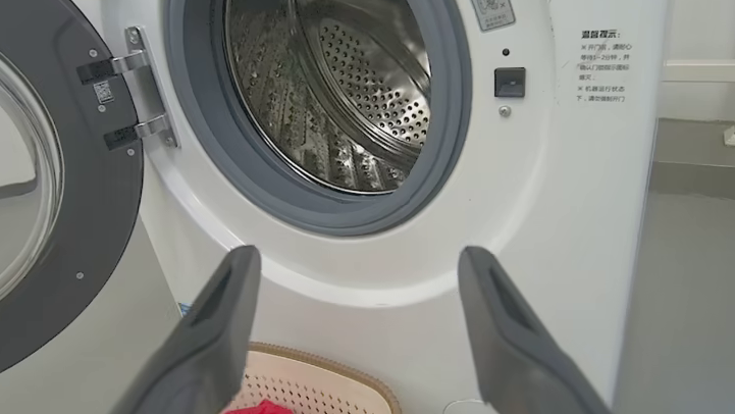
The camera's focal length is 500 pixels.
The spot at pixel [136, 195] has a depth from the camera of 0.54 m.
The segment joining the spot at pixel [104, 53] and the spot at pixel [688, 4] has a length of 0.98 m.
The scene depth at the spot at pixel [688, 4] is 0.91 m.
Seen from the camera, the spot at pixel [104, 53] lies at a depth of 0.47 m.
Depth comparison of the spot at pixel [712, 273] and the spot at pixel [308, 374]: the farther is the spot at pixel [712, 273].
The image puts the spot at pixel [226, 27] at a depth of 0.53 m.
